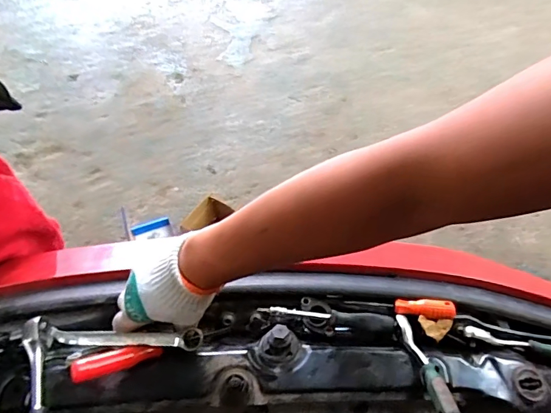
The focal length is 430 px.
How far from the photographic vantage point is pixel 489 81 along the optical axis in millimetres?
1671

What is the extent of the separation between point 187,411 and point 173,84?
137.2 cm

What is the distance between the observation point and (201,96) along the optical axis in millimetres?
1628

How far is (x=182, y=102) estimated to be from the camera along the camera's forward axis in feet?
5.300

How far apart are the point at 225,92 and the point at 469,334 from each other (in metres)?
1.323

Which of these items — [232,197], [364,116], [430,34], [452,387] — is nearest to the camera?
[452,387]

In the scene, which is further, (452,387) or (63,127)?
(63,127)

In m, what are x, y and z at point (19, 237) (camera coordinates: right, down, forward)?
(-0.366, 0.042, 0.666)

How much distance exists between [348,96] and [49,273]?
1.294m

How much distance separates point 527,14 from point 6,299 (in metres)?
2.167

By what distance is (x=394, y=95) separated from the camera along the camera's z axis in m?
1.656

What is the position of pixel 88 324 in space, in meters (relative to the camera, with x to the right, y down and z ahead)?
(-0.227, 0.143, 0.566)

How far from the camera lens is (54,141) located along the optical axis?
154.2 centimetres

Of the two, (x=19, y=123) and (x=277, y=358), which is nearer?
(x=277, y=358)

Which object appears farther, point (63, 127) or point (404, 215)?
point (63, 127)

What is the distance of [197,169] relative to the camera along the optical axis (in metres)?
1.511

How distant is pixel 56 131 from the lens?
5.114 ft

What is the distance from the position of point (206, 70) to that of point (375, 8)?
2.672ft

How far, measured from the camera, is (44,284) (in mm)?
589

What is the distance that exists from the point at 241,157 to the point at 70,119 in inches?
24.47

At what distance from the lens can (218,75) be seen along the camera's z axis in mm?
1696

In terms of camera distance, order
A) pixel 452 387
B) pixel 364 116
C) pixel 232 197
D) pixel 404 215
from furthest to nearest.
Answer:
pixel 364 116 > pixel 232 197 > pixel 452 387 > pixel 404 215

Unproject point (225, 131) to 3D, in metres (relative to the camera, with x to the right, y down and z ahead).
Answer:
(-0.178, -0.275, 1.579)
